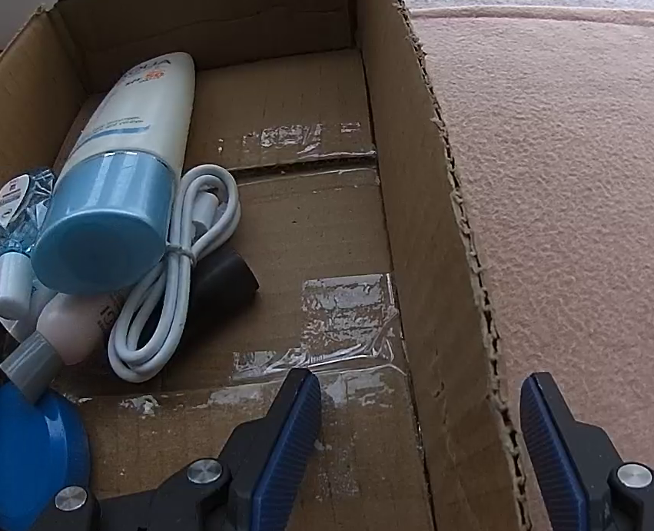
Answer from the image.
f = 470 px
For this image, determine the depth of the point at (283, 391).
4.5 in.
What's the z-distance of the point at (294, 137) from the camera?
7.4 in or so.
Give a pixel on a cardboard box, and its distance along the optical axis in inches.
(456, 220), 3.6 in
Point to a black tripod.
This photo doesn't show any black tripod.
